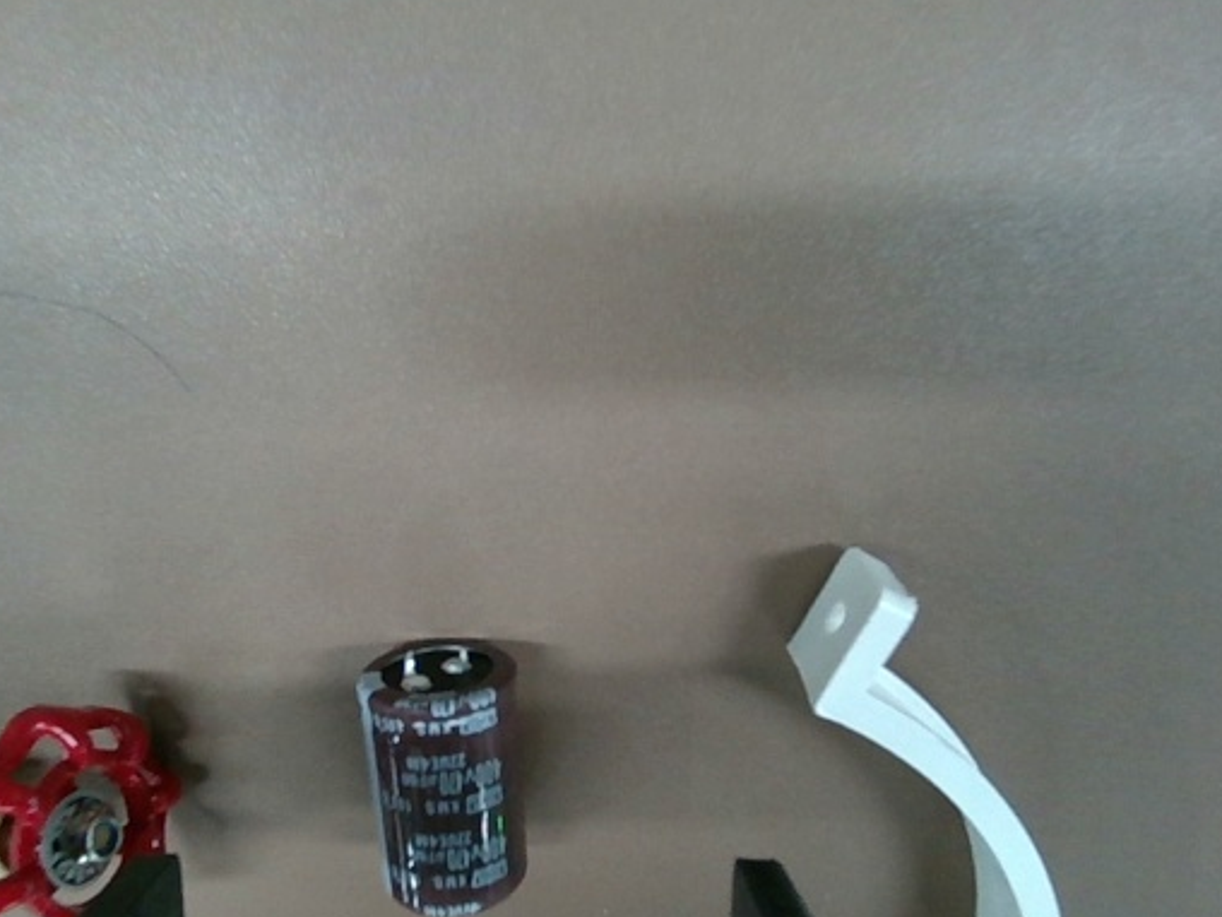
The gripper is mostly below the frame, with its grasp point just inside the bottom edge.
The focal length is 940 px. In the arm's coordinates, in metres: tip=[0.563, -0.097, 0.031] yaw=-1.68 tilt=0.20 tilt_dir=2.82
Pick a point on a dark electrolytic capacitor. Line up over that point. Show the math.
Dark electrolytic capacitor: pixel (443, 776)
Spot straight below the gripper: (462, 873)
Offset right in the image ≈ -0.003 m
Offset up in the image ≈ 0.021 m
Image right, in the arm's axes = (cos(yaw), sin(yaw)) = (cos(-1.68), sin(-1.68)) = (-0.109, -0.994)
Image up, in the arm's axes = (-sin(yaw), cos(yaw)) = (0.994, -0.109)
Move = offset right × image right + offset up × image up = -0.003 × (-0.109, -0.994) + 0.021 × (0.994, -0.109) = (0.021, 0.001) m
New position = tip + move = (0.563, -0.097) + (0.021, 0.001) = (0.584, -0.096) m
Distance to move = √(0.021² + 0.001²) = 0.021 m
Lined up already (within 0.02 m)? 0.021 ≥ 0.02, so no
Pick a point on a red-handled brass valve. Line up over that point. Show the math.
Red-handled brass valve: pixel (18, 829)
Spot straight below the gripper: (462, 873)
Offset right in the image ≈ -0.077 m
Offset up in the image ≈ 0.016 m
Image right, in the arm's axes = (cos(yaw), sin(yaw)) = (cos(-1.68), sin(-1.68)) = (-0.109, -0.994)
Image up, in the arm's axes = (-sin(yaw), cos(yaw)) = (0.994, -0.109)
Move = offset right × image right + offset up × image up = -0.077 × (-0.109, -0.994) + 0.016 × (0.994, -0.109) = (0.024, 0.075) m
New position = tip + move = (0.563, -0.097) + (0.024, 0.075) = (0.587, -0.022) m
Distance to move = √(0.024² + 0.075²) = 0.079 m
Lined up already (within 0.02 m)? 0.079 ≥ 0.02, so no
